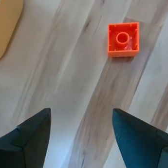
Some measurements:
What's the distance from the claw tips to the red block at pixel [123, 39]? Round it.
11 cm
